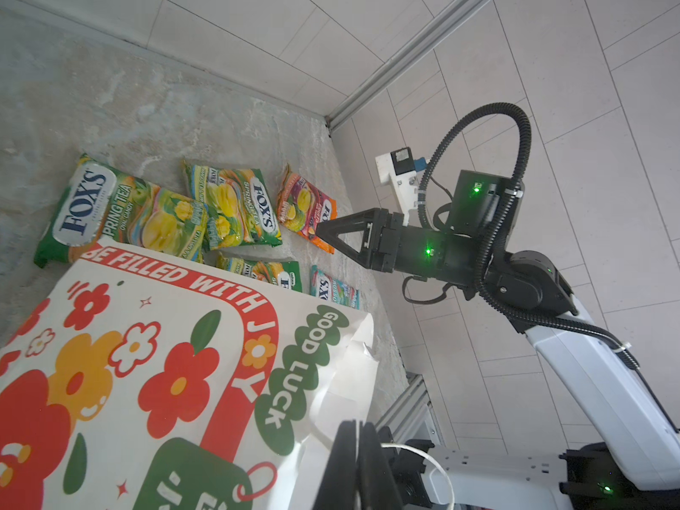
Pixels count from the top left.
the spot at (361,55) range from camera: 68 cm
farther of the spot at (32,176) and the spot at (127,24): the spot at (127,24)
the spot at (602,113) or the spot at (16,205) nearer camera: the spot at (16,205)
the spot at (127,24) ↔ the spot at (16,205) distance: 31 cm
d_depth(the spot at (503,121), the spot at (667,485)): 37 cm
